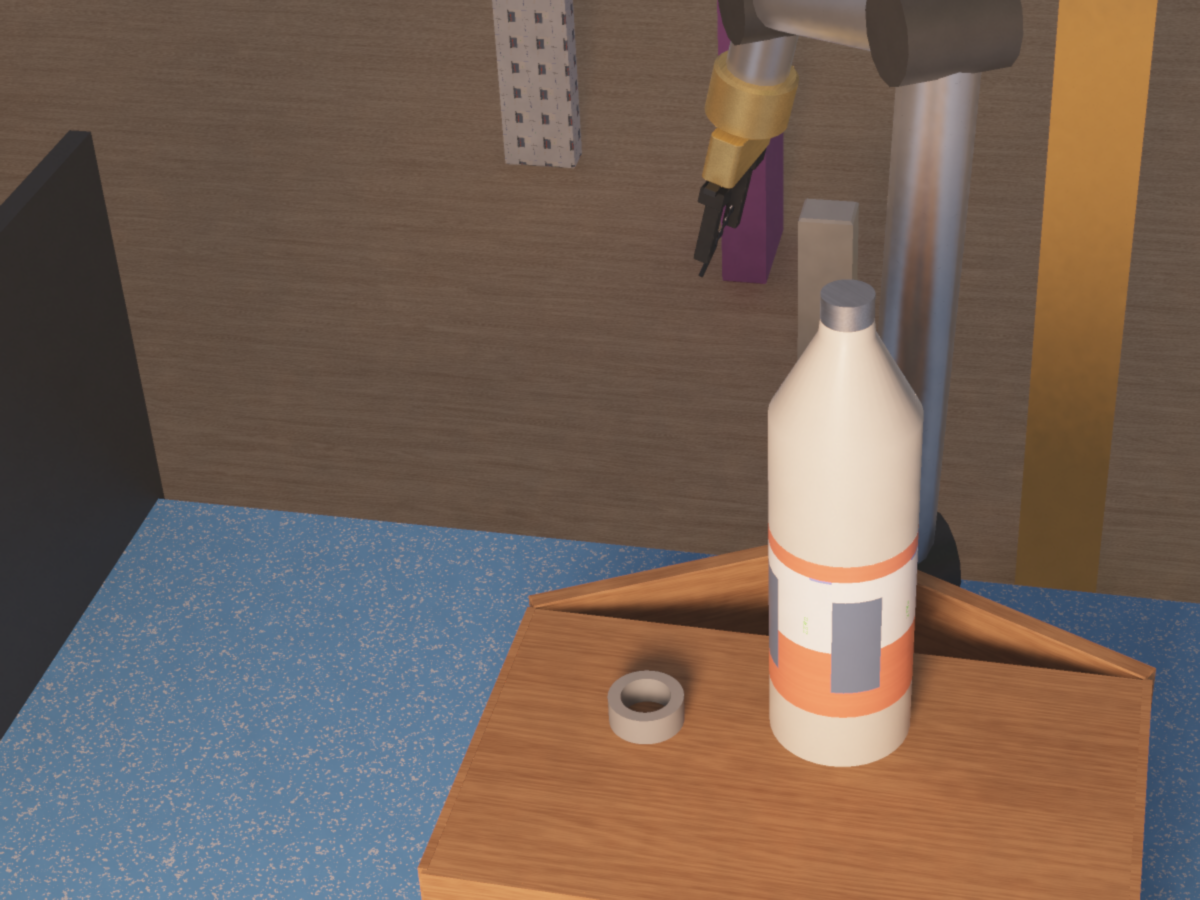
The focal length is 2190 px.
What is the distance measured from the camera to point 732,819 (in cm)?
131.1

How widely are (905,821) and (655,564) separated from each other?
0.684 m

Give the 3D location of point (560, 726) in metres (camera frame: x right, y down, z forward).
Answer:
(-0.025, 0.175, 1.385)

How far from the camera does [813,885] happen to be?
49.76 inches

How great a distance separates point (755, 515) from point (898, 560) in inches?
90.66

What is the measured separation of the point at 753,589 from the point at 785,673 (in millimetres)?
209

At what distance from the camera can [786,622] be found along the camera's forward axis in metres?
1.300

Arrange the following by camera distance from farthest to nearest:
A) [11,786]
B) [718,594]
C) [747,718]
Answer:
1. [11,786]
2. [718,594]
3. [747,718]

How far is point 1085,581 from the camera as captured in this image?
2877 millimetres

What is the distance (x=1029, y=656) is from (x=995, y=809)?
0.561ft

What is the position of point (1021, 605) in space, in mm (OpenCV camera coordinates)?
(363, 134, 1891)

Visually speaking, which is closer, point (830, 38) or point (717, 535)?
point (830, 38)

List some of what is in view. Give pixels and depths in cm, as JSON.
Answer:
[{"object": "bottle", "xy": [843, 540], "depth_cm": 124.4}]

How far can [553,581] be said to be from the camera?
1.950 m

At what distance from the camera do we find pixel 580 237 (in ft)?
14.251

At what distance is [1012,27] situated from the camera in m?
1.349

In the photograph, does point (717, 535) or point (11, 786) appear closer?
point (11, 786)

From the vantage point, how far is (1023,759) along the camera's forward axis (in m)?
1.341
